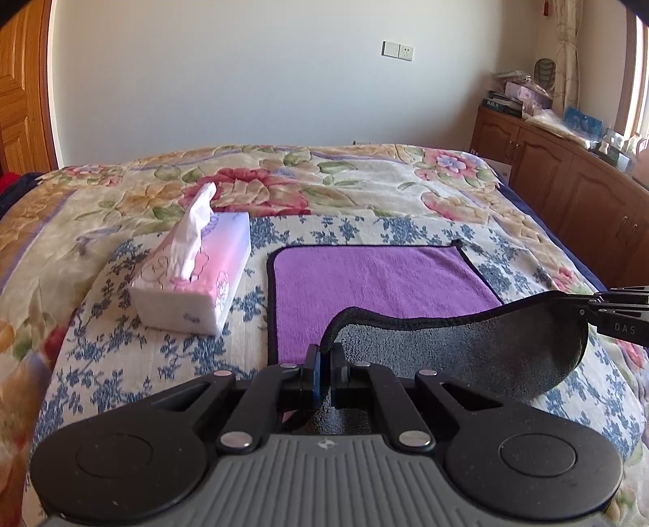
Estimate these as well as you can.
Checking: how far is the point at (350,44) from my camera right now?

Around 43.9 inches.

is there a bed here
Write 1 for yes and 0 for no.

1

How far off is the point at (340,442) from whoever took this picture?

It's roughly 2.4 inches from the lens.

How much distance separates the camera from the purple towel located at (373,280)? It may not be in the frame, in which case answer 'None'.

That's 13.5 inches.

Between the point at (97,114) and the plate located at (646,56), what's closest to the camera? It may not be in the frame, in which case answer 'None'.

None

